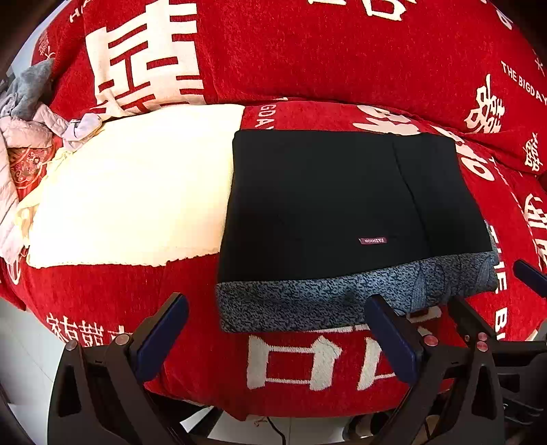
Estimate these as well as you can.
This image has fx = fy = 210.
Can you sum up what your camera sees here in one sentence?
A folded black fabric item with a grey speckled band lies on a red cloth with white characters, beside a flat cream cloth, with dark gripper parts in the foreground.

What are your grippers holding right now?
Nothing, as far as can be seen

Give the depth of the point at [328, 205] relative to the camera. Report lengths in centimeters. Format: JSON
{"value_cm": 16.2}

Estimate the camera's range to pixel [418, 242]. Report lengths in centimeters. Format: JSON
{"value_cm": 14.1}

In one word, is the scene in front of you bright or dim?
Bright

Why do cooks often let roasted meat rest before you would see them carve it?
Resting lets the juices settle back into the meat so that less runs out when it is cut.

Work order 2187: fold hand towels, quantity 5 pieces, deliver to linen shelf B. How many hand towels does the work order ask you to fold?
The work order asks for 5 hand towels.

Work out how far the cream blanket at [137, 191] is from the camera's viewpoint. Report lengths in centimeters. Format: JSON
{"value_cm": 26.1}

